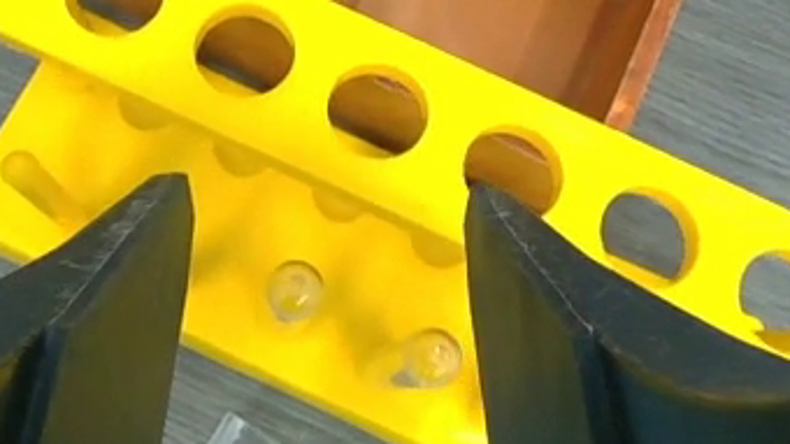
1. Give the along-axis distance from the fingertip plane to the yellow holed tube rack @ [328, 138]. Report lengths in centimetres.
3.4 centimetres ahead.
